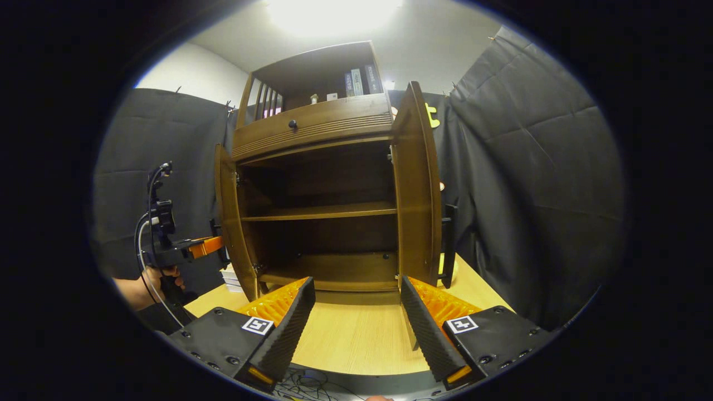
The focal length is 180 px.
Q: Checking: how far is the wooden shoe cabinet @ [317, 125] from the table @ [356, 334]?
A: approx. 70.9 centimeters
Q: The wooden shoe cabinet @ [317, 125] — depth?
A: approx. 46.3 centimeters
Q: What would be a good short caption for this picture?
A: Gripper facing an open, empty cabinet
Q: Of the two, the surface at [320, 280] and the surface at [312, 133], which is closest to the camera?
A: the surface at [312, 133]
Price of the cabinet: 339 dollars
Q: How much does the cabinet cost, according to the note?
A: 339 dollars
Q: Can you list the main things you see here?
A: Wooden cabinet, table, gripper jaws, dark curtains, books, a hand
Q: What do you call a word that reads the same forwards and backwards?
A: A palindrome
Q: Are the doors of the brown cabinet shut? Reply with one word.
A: No
